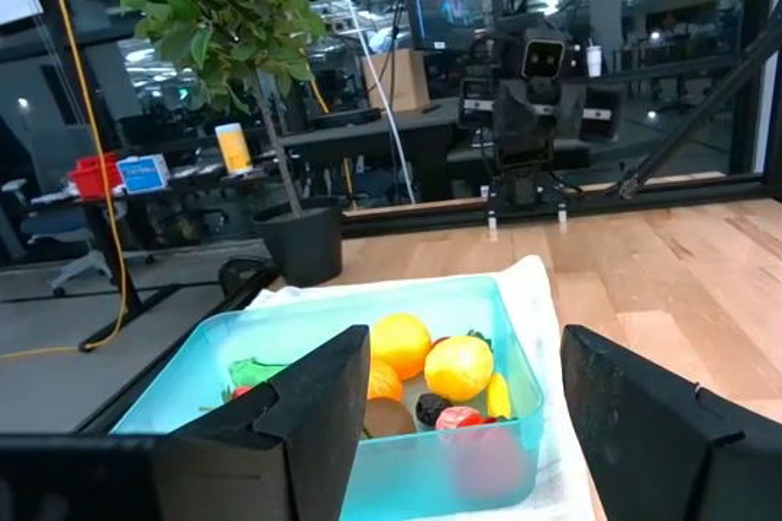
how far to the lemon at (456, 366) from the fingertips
about 22.4 centimeters
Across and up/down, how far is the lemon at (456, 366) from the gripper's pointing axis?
right 1.1 centimeters, then down 12.3 centimeters
